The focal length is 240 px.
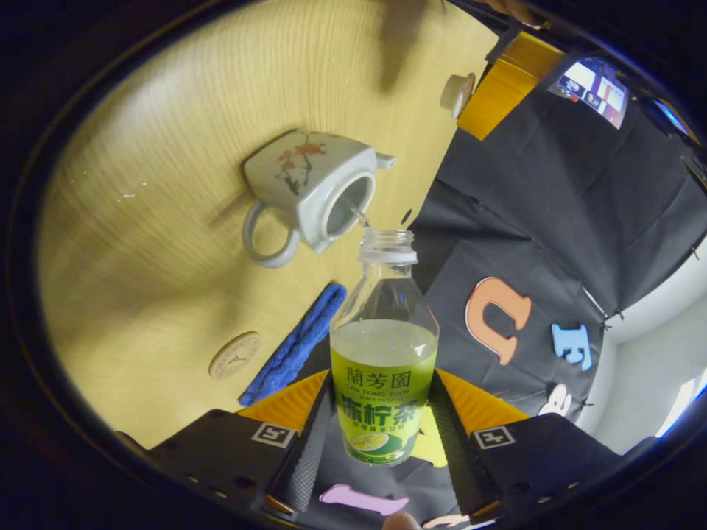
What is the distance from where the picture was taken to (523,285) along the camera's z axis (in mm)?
802

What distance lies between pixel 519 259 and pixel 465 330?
0.481 metres

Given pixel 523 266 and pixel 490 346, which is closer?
pixel 490 346

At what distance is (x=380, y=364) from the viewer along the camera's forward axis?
10.2cm

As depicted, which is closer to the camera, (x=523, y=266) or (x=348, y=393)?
(x=348, y=393)

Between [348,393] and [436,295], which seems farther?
[436,295]

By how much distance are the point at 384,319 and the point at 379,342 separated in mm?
14

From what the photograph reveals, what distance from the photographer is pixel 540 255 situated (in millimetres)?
888

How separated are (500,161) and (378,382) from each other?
0.935 metres

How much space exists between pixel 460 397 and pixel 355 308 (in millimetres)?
78

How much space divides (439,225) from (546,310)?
0.671 metres

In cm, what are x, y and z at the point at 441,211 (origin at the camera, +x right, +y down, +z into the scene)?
(36.5, -26.0, 92.1)

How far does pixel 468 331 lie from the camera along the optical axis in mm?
695

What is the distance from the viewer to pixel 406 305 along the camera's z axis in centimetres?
11.7

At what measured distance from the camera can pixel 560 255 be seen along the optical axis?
2.694ft

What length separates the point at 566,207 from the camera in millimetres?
609

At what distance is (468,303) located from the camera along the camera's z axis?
733 mm

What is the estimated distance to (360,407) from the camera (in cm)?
10.8

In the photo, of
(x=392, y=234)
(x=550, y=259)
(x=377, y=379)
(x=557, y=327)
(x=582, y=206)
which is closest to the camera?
(x=377, y=379)

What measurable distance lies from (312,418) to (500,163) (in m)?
0.967

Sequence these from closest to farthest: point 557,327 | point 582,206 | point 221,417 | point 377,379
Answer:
1. point 221,417
2. point 377,379
3. point 582,206
4. point 557,327

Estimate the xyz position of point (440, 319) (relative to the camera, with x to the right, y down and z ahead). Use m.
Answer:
(0.276, 0.199, 0.704)

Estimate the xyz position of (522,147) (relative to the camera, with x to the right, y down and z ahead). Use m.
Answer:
(0.653, -0.554, 0.653)
